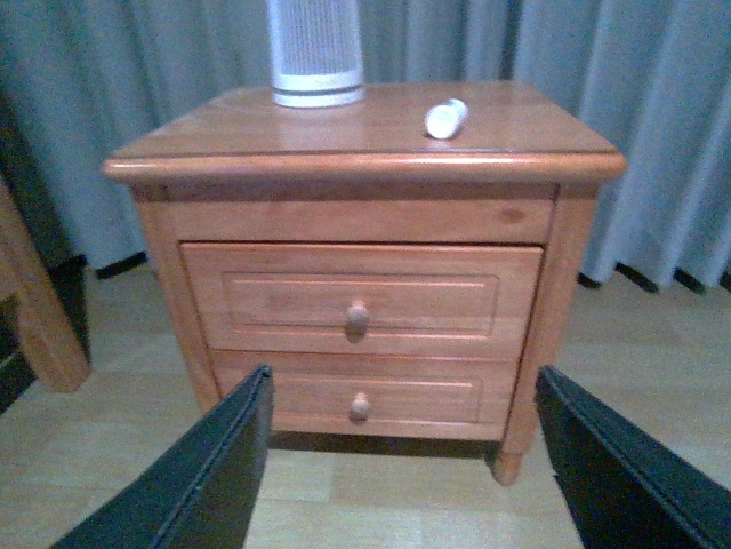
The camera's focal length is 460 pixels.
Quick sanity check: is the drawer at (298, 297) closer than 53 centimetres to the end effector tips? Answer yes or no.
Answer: yes
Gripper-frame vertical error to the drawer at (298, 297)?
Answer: 20.5 centimetres down
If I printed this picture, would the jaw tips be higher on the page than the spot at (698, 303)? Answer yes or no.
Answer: no
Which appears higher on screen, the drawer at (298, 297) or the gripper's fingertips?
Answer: the drawer at (298, 297)
